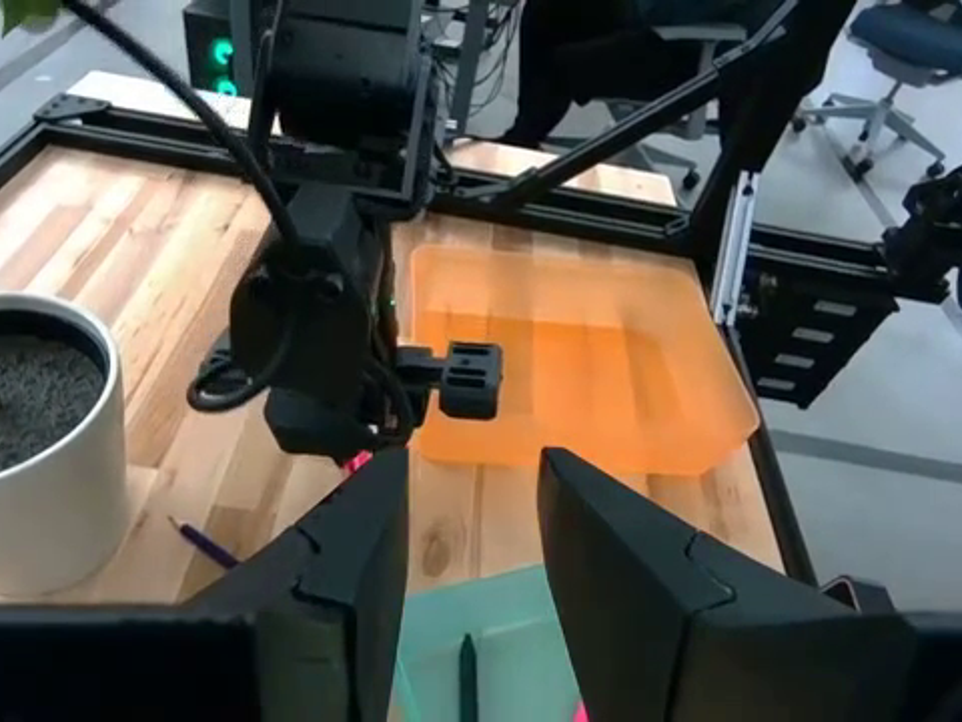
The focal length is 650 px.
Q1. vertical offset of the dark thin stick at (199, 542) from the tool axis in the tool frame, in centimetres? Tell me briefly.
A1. It's 19.3 centimetres down in the gripper's frame.

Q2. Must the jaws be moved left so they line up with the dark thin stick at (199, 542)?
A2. Yes.

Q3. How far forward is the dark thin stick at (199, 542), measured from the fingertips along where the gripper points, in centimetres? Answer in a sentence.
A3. Counting only the direction the gripper points, the dark thin stick at (199, 542) is ahead of the jaw tips by 25.6 centimetres.

